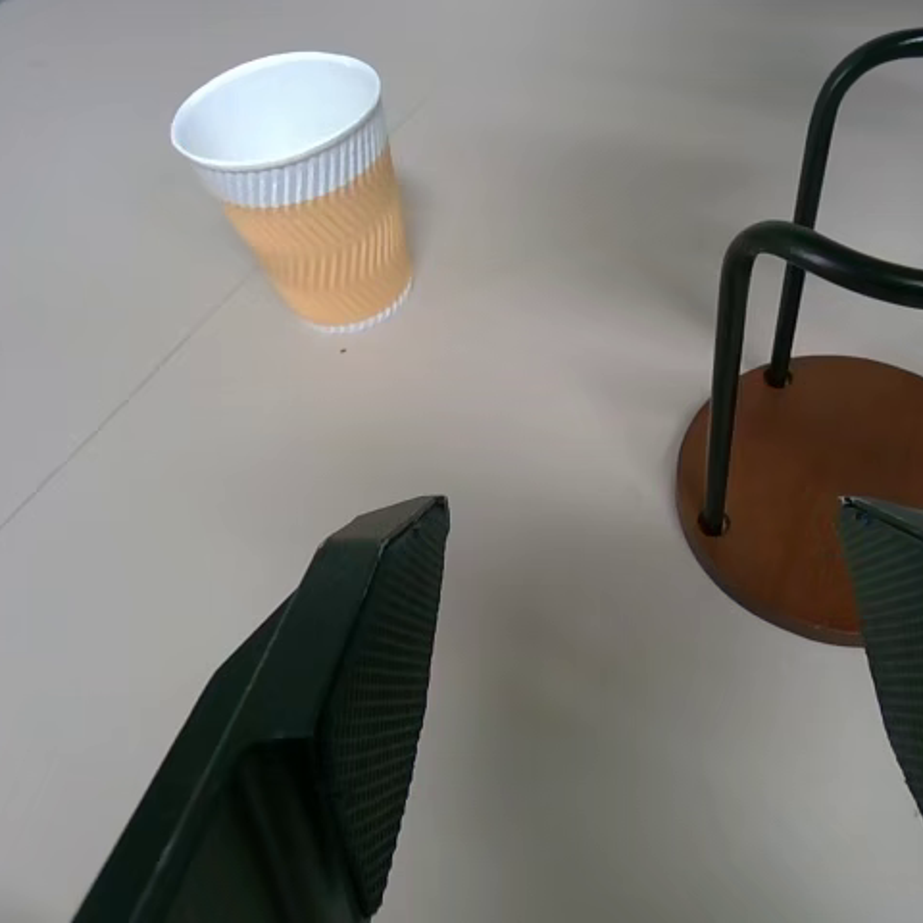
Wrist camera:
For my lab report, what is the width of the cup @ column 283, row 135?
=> 6.5 centimetres.
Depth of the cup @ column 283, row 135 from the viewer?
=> 30.7 centimetres.
